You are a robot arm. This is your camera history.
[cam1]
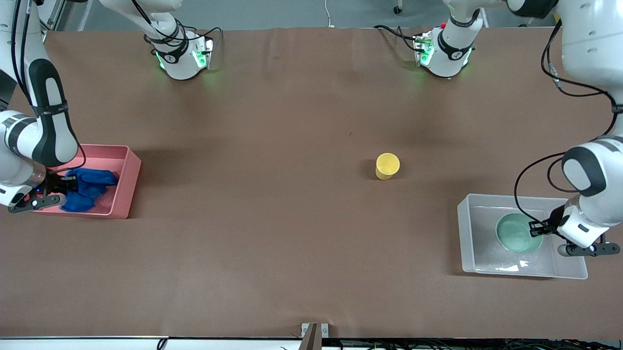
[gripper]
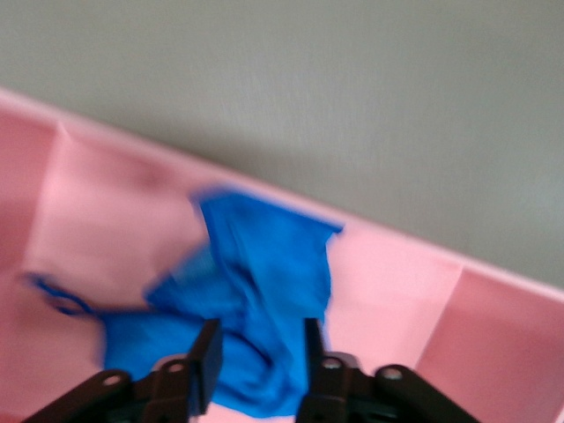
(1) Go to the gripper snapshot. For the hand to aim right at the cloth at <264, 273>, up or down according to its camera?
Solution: Move the hand up.
